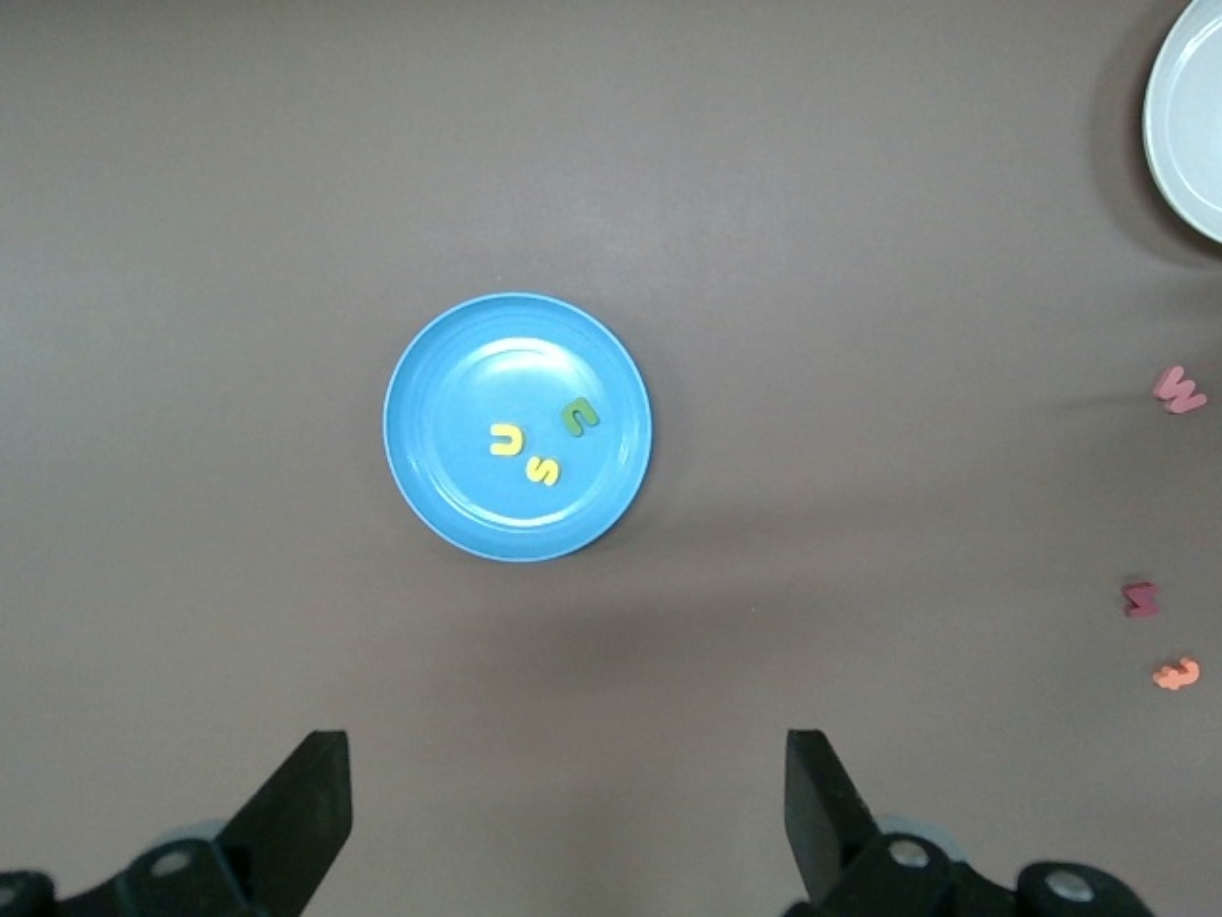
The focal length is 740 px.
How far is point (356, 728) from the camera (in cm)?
60.7
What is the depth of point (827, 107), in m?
0.52
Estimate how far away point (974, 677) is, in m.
0.58
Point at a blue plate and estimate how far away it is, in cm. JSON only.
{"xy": [516, 425], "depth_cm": 55.9}
